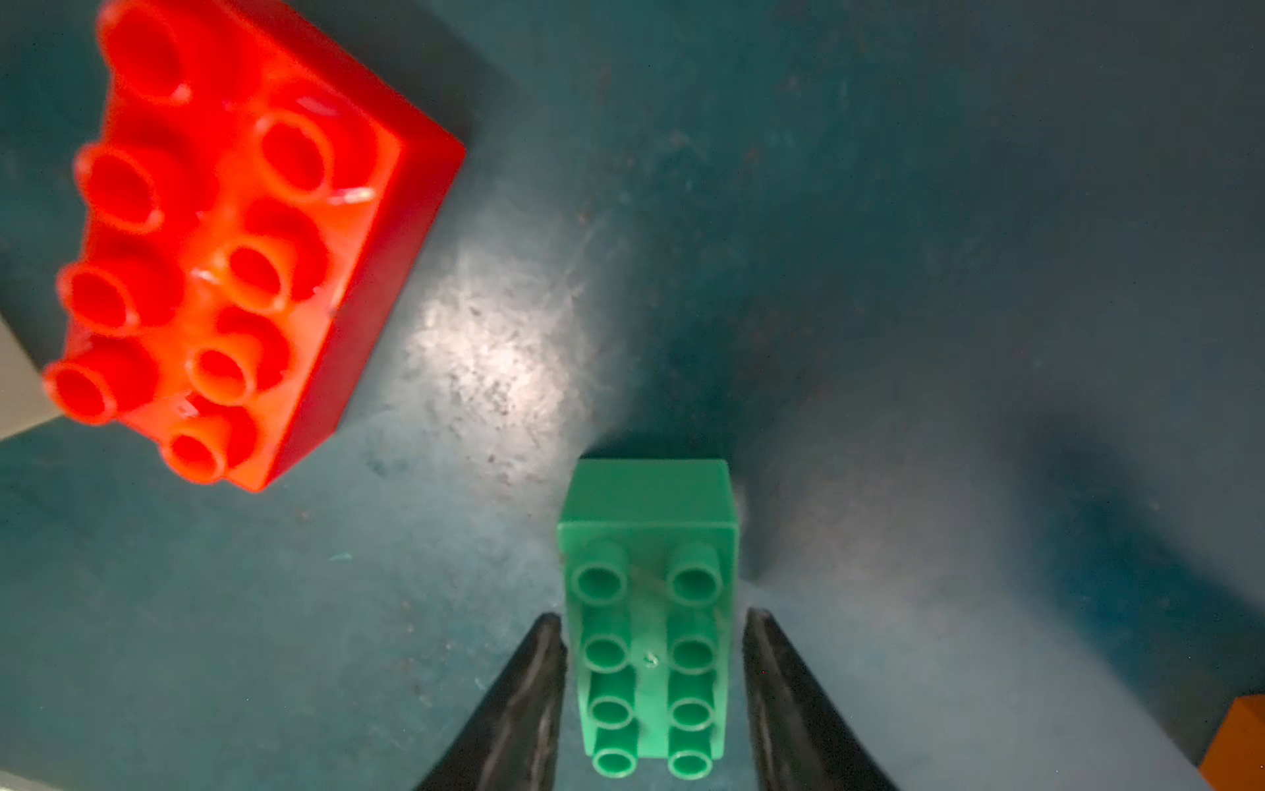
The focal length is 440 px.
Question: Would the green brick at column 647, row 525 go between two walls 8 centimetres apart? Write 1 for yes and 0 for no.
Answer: 1

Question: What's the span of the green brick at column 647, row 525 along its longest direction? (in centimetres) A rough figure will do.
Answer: Roughly 6 centimetres.

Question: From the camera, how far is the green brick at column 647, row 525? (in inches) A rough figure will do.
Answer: The green brick at column 647, row 525 sits about 3 inches away.

